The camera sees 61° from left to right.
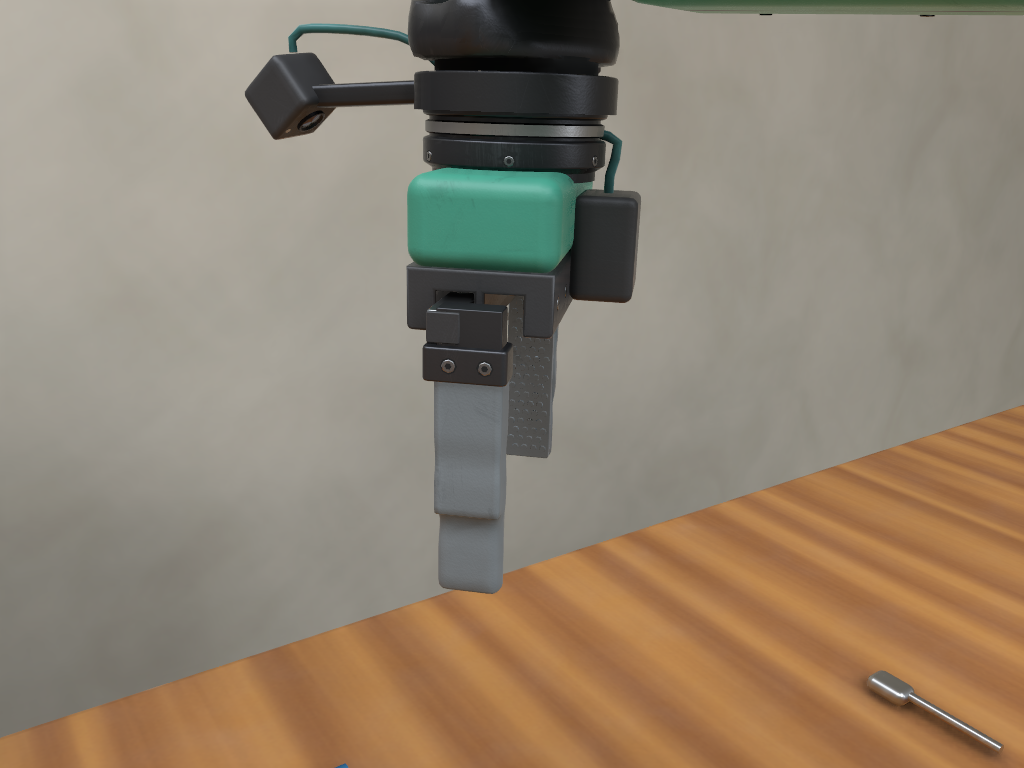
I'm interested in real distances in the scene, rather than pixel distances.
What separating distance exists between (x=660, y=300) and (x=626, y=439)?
1.298 ft

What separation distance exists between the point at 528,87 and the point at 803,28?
244.4 centimetres

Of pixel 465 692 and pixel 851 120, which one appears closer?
pixel 465 692

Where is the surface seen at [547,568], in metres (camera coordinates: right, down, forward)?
(0.034, 0.178, 0.840)

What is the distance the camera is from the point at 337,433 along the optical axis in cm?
189.4

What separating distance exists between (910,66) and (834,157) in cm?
42.4

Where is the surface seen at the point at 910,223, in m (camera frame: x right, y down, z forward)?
(1.351, -0.544, 2.955)

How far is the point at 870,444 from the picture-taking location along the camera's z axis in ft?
10.45

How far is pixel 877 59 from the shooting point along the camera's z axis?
8.597 ft

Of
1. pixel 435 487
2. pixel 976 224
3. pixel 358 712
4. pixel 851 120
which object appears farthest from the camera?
pixel 976 224

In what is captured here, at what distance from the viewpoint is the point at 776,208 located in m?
2.54

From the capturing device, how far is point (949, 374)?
3387 mm

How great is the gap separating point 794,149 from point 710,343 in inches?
23.92

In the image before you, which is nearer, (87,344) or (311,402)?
(87,344)

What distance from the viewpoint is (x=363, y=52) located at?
1702 millimetres

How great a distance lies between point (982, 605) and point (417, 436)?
54.40 inches

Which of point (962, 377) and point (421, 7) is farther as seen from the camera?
point (962, 377)

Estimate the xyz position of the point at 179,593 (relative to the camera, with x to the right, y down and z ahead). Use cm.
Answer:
(-67.9, 42.8, 178.0)

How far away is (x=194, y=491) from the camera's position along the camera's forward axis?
174.1 centimetres

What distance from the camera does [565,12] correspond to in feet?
0.92

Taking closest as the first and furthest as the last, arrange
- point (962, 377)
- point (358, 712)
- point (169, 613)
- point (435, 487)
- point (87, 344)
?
point (435, 487), point (358, 712), point (87, 344), point (169, 613), point (962, 377)

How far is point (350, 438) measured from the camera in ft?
6.29

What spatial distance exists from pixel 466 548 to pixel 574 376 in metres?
1.98
